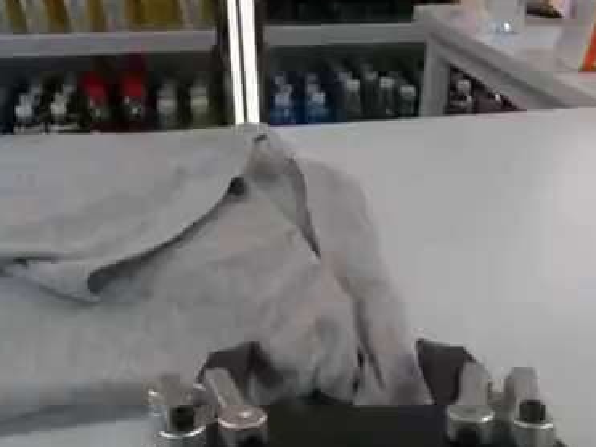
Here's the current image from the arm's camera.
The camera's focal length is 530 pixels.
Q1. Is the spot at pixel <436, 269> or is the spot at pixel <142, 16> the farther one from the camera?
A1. the spot at pixel <142, 16>

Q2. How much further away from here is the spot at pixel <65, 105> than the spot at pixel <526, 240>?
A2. ~860 millimeters

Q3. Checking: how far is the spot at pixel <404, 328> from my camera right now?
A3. ~237 millimeters

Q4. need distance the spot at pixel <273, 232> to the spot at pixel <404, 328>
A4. ~99 millimeters

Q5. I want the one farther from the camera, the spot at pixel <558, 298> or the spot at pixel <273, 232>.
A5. the spot at pixel <273, 232>

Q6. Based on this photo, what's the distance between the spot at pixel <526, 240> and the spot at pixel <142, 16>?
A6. ~1007 millimeters

